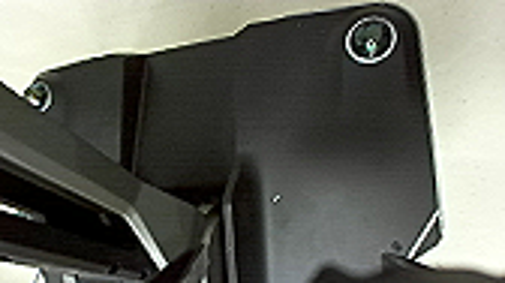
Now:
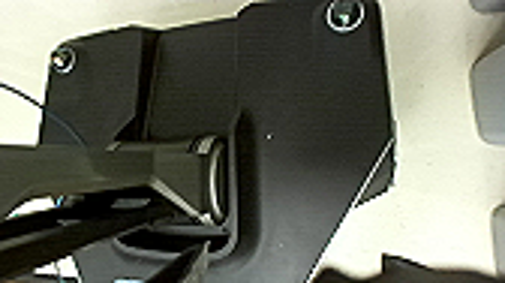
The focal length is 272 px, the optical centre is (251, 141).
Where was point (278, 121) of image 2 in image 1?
[286, 182]
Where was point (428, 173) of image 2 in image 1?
[470, 206]
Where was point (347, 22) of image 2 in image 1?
[373, 51]
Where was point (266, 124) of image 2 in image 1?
[271, 184]
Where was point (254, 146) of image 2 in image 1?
[257, 212]
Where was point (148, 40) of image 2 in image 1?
[131, 69]
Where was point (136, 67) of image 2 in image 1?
[118, 105]
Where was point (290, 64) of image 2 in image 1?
[300, 106]
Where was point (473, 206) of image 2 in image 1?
out of view
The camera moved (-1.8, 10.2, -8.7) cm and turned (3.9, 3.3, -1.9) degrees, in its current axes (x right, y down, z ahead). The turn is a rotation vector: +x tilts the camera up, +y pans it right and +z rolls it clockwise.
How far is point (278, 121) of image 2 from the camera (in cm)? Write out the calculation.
In image 1: (286, 182)
Lens distortion: small
Corrected for the turn = (286, 182) rotated by (-3.9, -3.3, 1.9) degrees = (269, 202)
Disparity in y = 202 - 121 = 81 px
Pixels from centre = 202 - 141 = 61 px
Depth = (focal length * move down - pixels from centre * move ahead) / disparity = (272 * 10.2 - 61 * (-8.7)) / 81 = (2774.4 - (-530.7)) / 81 = 3305.1 / 81 = 40.8 cm
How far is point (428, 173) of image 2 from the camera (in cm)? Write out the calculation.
In image 1: (470, 206)
Lens distortion: small
Corrected for the turn = (470, 206) rotated by (-3.9, -3.3, 1.9) degrees = (447, 230)
Disparity in y = 230 - 173 = 57 px
Pixels from centre = 230 - 141 = 89 px
Depth = (focal length * move down - pixels from centre * move ahead) / disparity = (272 * 10.2 - 89 * (-8.7)) / 57 = (2774.4 - (-774.3)) / 57 = 3548.7 / 57 = 62.3 cm
